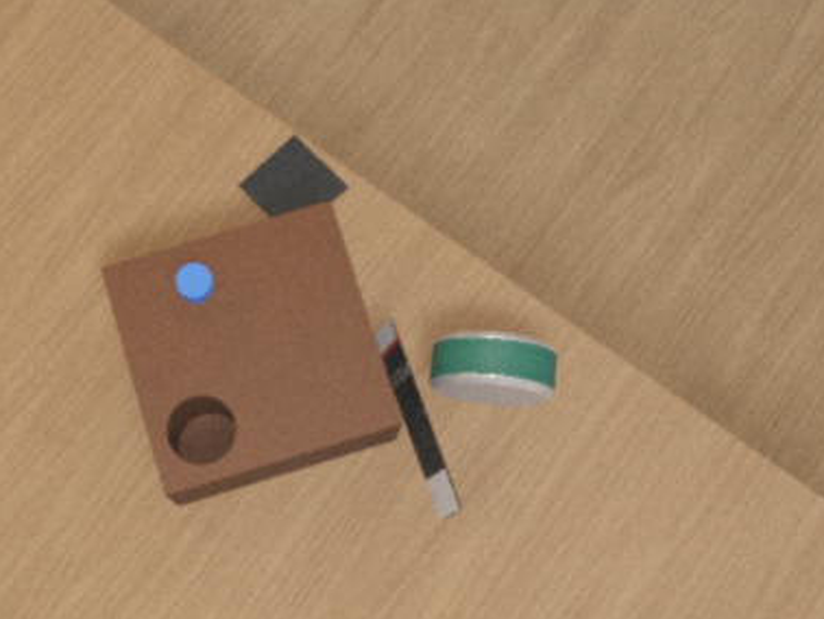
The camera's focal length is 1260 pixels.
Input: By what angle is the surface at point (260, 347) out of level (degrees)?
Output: 0
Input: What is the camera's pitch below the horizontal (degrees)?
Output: 75
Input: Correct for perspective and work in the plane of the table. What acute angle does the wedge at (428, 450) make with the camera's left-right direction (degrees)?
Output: 70
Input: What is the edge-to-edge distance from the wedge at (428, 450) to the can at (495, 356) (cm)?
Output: 1
